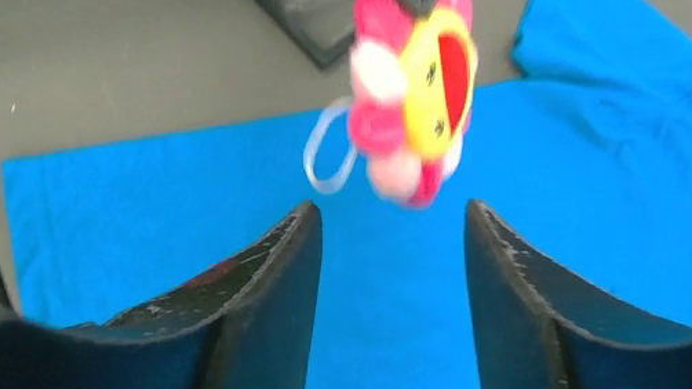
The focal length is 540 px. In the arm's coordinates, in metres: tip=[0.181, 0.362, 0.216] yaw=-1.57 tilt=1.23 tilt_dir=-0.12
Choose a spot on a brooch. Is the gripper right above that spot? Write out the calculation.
Brooch: at (414, 97)
Where the gripper would land: (393, 208)
Error right in the picture ≈ -0.003 m
Error up in the picture ≈ 0.024 m
Picture right, in the arm's axes = (cos(yaw), sin(yaw)) = (cos(-1.57), sin(-1.57)) = (0.001, -1.000)
Picture up, in the arm's axes = (-sin(yaw), cos(yaw)) = (1.000, 0.001)
Move = error right * picture right + error up * picture up = -0.003 * (0.001, -1.000) + 0.024 * (1.000, 0.001) = (0.024, 0.003) m
New position = tip + move = (0.181, 0.362) + (0.024, 0.003) = (0.205, 0.365) m
Length of the move = sqrt(0.024^2 + 0.003^2) = 0.024 m
Lined up (within 0.02 m)? 0.024 >= 0.02, so no
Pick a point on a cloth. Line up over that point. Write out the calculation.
Cloth: at (627, 145)
Where the gripper would land: (393, 208)
Error right in the picture ≈ 0.266 m
Error up in the picture ≈ 0.108 m
Picture right, in the arm's axes = (cos(yaw), sin(yaw)) = (cos(-1.57), sin(-1.57)) = (0.001, -1.000)
Picture up, in the arm's axes = (-sin(yaw), cos(yaw)) = (1.000, 0.001)
Move = error right * picture right + error up * picture up = 0.266 * (0.001, -1.000) + 0.108 * (1.000, 0.001) = (0.108, -0.266) m
New position = tip + move = (0.181, 0.362) + (0.108, -0.266) = (0.289, 0.096) m
Length of the move = sqrt(0.108^2 + (-0.266)^2) = 0.287 m
Lined up to begin with (within 0.02 m)? 0.287 >= 0.02, so no
